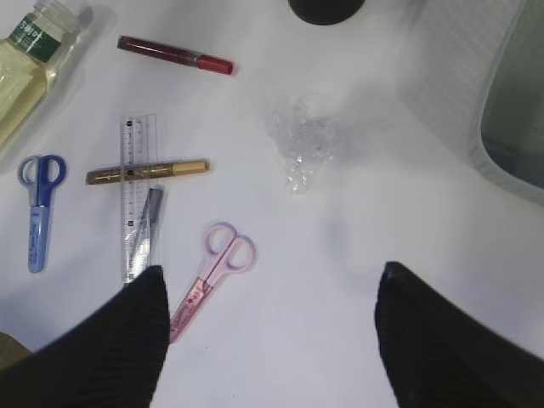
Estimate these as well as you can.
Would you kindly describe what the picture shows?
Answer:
The picture shows a white surface holding two pairs of scissors, several pen-like items, a transparent ruler, a crumpled piece of clear plastic, a bottle of pale yellow liquid and part of a container, with two dark gripper fingers at the lower edge.
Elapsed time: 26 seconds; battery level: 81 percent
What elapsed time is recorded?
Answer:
The recorded elapsed time is 26 seconds.
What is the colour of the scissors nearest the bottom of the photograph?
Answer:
Pink
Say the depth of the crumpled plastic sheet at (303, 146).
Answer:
roughly 15.4 inches
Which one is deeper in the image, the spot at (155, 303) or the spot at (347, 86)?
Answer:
the spot at (347, 86)
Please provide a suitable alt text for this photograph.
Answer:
Scissors, pens and a clear ruler lie on a white surface beneath two dark gripper fingers.
